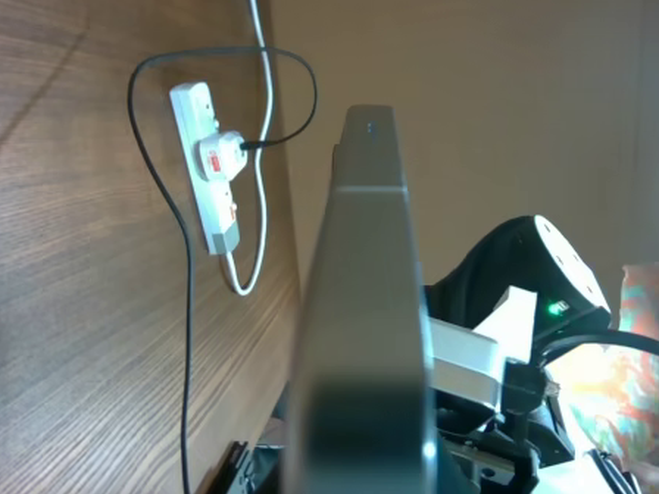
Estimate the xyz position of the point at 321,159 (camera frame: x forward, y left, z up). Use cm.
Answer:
(92.4, 1.4, 16.8)

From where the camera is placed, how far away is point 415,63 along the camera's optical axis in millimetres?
835

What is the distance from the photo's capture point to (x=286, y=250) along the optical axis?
915 millimetres

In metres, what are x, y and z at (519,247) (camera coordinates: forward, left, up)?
(0.231, -0.096, 0.000)

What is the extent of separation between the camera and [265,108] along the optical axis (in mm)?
819

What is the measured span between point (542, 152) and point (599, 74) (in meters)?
0.159

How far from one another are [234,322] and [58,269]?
1.080 ft

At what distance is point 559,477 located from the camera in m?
0.305

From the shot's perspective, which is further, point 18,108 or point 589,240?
point 589,240

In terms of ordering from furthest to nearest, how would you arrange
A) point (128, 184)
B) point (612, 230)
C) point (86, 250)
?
point (612, 230) > point (128, 184) > point (86, 250)

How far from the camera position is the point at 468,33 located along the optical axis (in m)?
0.802

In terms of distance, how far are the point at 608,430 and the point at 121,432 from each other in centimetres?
284.2

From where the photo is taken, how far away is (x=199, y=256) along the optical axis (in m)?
0.586

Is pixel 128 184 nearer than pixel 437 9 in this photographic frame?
Yes

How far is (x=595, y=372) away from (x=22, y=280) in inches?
108.17

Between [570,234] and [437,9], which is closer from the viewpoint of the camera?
[437,9]

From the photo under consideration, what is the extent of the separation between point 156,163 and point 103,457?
0.276m

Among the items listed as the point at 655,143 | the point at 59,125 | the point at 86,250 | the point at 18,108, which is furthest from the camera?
the point at 655,143

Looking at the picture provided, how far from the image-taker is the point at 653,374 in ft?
7.820

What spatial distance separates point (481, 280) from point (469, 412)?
97 mm

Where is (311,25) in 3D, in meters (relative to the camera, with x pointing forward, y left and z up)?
(0.853, 0.031, 0.395)

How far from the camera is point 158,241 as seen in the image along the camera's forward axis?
1.652 feet

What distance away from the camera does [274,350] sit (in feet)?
2.752
